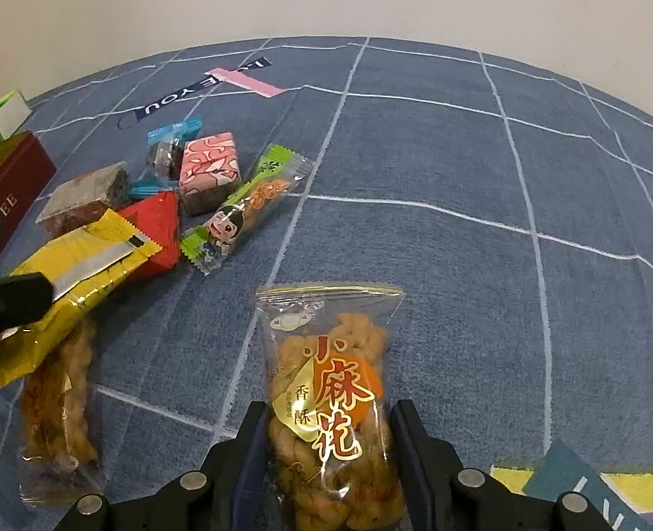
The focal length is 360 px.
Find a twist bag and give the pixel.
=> (333, 408)
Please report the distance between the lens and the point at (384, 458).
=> 3.7 inches
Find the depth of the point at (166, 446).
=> 4.6 inches
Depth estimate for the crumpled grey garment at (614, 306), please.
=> not in view
